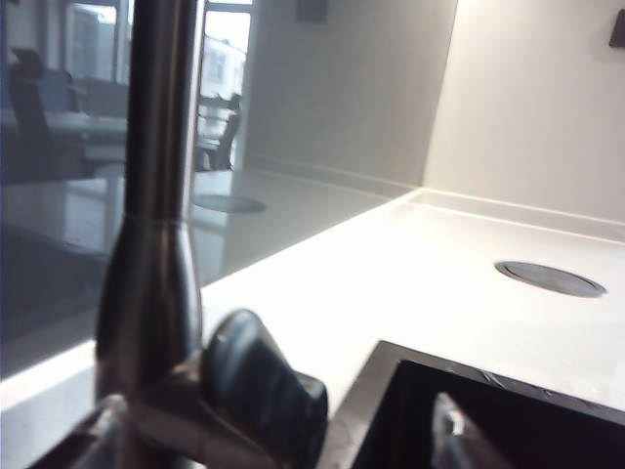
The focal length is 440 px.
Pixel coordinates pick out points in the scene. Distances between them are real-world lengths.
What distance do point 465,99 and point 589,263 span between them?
539mm

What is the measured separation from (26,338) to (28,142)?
0.329ft

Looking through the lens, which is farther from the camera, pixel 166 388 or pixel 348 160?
pixel 348 160

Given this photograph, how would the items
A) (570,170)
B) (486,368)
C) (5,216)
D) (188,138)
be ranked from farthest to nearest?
(570,170), (486,368), (5,216), (188,138)

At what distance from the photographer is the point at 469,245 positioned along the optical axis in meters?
0.886

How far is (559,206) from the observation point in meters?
1.162

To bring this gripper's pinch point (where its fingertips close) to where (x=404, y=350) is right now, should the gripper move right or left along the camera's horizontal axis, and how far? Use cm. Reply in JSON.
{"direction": "right", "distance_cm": 8.5}

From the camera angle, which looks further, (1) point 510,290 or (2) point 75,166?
(1) point 510,290

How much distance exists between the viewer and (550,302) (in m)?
0.604

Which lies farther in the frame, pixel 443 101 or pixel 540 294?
pixel 443 101

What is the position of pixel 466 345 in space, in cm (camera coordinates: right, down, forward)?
(14.2, 10.7, 43.5)

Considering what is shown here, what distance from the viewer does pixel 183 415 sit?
0.513 ft

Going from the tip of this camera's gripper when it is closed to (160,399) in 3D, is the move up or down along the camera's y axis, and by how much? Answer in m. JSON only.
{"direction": "down", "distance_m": 0.021}

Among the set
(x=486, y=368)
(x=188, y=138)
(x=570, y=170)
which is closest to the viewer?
(x=188, y=138)

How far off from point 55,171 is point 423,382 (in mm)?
312

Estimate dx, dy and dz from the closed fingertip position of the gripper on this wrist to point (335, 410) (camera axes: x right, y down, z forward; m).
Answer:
(0.019, 0.080, 0.203)

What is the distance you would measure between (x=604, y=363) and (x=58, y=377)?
0.465 meters

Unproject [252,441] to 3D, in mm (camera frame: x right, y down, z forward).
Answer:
(-17, 51, 111)

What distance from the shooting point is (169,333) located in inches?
6.44

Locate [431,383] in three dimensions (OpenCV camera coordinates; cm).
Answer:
(9.3, 12.5, 37.6)

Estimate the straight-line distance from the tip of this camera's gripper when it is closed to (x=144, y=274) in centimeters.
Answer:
8.7

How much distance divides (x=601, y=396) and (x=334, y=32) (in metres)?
0.449

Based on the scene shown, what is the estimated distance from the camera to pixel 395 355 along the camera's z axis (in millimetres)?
390

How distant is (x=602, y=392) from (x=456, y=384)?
12.8 centimetres

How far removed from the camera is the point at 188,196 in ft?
0.544

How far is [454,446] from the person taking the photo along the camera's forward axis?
0.284 feet

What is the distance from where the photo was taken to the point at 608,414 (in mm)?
343
